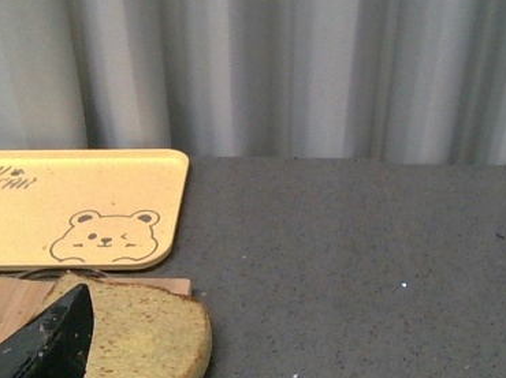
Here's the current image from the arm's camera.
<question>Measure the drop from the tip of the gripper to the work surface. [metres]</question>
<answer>The drop is 0.269 meters.</answer>
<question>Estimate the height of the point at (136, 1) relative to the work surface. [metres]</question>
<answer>It's 0.202 meters up.</answer>
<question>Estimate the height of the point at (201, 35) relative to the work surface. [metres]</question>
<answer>It's 0.157 meters up.</answer>
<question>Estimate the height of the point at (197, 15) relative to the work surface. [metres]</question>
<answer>It's 0.181 meters up.</answer>
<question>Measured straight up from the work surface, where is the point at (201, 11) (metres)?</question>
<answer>It's 0.186 meters up.</answer>
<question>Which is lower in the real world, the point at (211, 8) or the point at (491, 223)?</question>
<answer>It's the point at (491, 223).</answer>
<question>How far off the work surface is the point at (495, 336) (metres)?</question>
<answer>It's 0.000 meters up.</answer>
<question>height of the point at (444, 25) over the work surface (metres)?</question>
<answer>It's 0.178 meters up.</answer>
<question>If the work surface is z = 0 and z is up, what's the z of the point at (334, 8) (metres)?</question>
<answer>Its height is 0.195 meters.</answer>
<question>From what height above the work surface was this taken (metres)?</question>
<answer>The camera is at 0.338 meters.</answer>
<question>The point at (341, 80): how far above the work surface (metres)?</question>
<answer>Its height is 0.109 meters.</answer>
